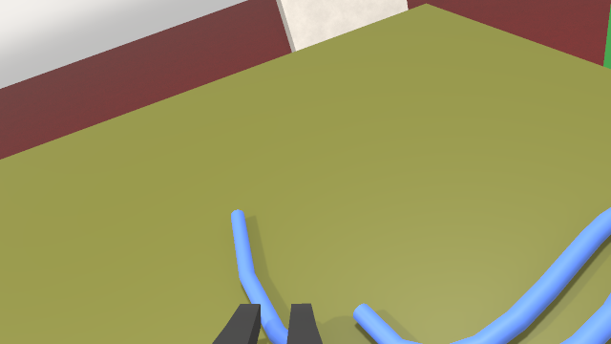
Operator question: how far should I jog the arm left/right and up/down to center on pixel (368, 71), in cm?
5.6 cm to the right, 10.7 cm up
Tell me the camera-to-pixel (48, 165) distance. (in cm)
35.5 cm
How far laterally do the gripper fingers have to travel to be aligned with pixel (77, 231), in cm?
12.9 cm to the left
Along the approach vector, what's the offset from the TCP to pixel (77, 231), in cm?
10.3 cm
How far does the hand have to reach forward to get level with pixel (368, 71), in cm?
19.0 cm
